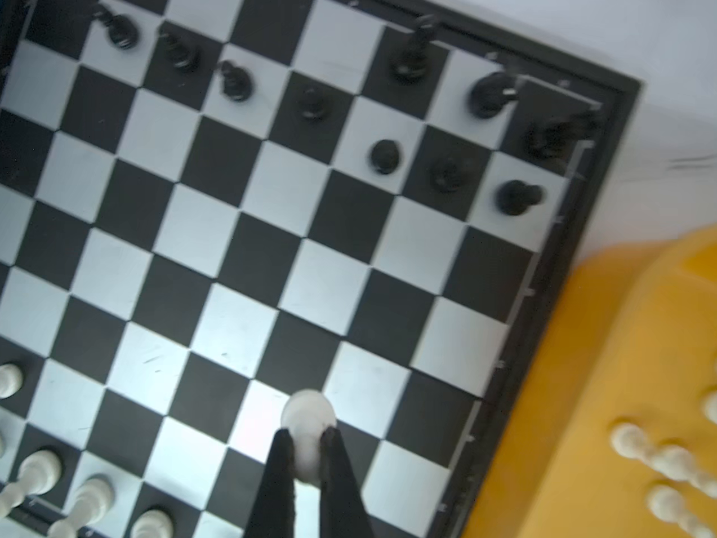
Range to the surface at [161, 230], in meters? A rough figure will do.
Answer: 0.18
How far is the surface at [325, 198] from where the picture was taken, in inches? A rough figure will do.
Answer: 7
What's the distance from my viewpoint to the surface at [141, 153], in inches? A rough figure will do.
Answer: 7
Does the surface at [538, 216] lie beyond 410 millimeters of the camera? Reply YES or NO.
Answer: NO.
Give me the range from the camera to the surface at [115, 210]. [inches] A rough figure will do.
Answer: 7
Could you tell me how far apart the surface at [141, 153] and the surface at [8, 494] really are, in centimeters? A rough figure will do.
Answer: 17
